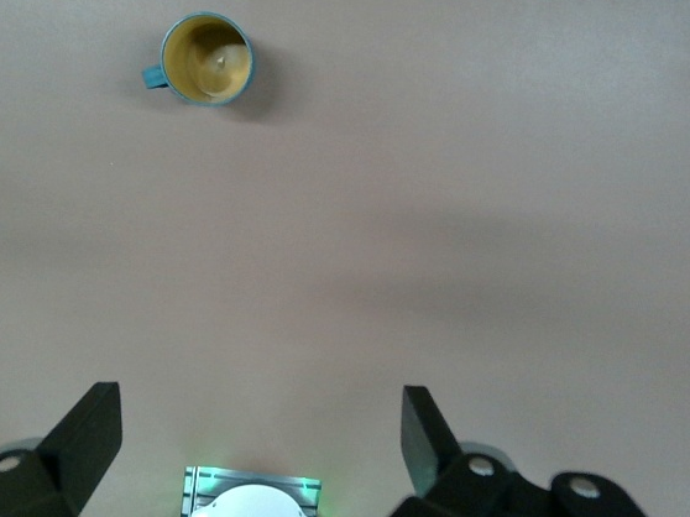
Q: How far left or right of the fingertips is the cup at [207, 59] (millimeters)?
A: 85 millimeters left
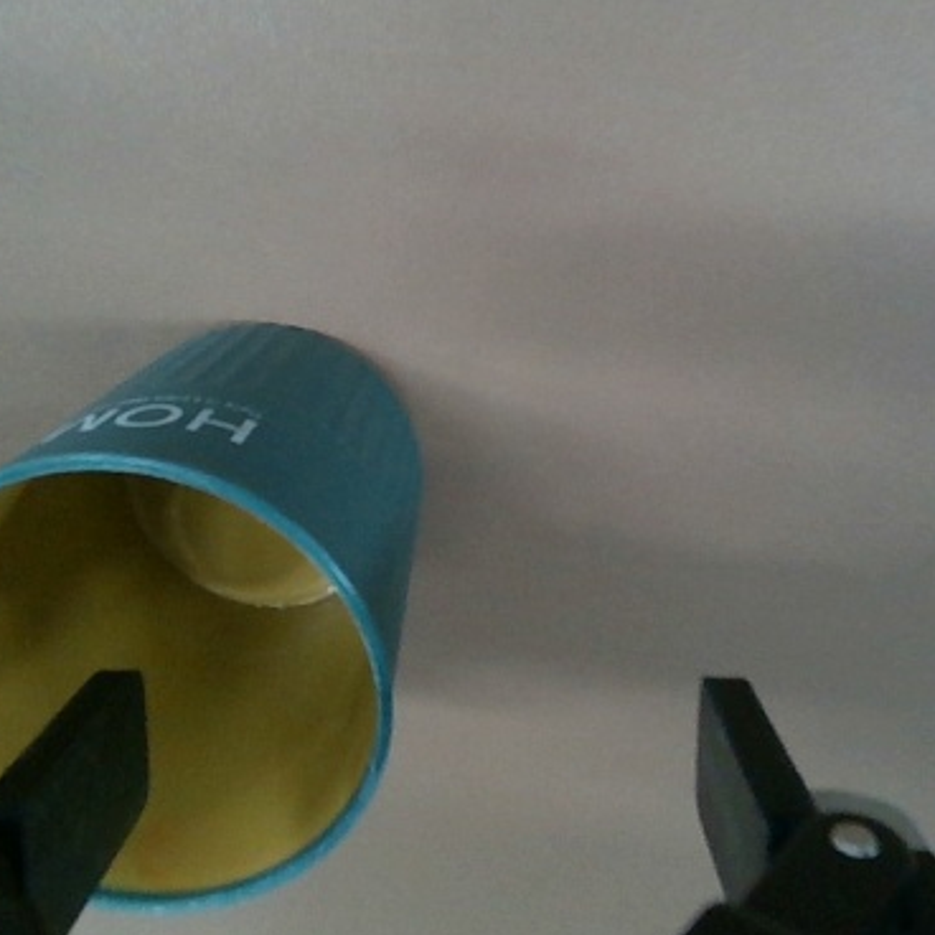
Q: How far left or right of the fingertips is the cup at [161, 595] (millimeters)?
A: 70 millimeters left
